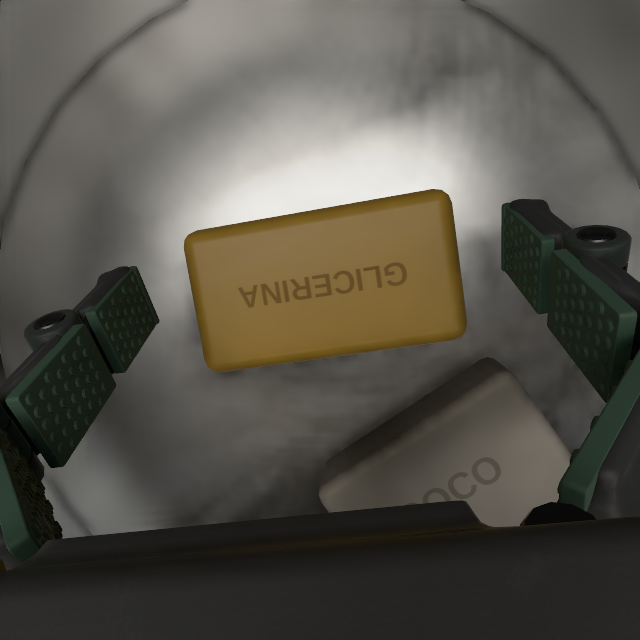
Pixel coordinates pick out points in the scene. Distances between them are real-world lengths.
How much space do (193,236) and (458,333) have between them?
0.10 metres

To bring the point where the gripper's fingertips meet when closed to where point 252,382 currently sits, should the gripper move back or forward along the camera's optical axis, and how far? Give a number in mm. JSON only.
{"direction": "forward", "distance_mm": 51}

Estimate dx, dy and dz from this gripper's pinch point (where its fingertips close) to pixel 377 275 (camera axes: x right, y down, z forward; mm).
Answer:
(21, 1, 0)

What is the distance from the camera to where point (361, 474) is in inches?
7.26

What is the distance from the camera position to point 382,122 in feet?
0.66

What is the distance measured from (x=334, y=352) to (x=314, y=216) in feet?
0.16

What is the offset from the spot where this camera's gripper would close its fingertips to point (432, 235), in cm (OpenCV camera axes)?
(4.0, -1.2, -0.3)

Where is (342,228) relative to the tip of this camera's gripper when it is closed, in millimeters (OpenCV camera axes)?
(9, -15, 0)

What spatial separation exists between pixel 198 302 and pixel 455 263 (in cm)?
9.4

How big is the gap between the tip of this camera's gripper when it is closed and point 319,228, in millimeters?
15

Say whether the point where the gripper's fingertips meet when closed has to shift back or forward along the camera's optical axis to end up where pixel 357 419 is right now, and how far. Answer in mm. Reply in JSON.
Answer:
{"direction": "forward", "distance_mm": 48}

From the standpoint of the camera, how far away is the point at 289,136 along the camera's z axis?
0.678ft

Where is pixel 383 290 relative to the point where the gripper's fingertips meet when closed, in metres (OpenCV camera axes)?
(0.024, 0.007, 0.001)

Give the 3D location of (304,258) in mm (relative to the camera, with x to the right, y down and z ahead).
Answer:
(-6, -22, 172)

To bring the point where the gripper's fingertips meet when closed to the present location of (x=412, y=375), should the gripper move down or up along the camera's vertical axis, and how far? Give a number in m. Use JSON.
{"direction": "down", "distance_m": 0.042}

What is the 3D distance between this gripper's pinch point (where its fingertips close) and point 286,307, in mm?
17

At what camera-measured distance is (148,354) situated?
225 mm

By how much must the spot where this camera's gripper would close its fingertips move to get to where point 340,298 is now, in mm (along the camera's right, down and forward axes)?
(8, 9, 3)

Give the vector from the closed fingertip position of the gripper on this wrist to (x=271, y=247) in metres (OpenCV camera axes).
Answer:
(-0.016, -0.009, 0.003)

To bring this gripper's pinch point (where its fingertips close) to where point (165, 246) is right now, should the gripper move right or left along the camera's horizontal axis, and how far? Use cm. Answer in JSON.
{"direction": "left", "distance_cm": 6.9}
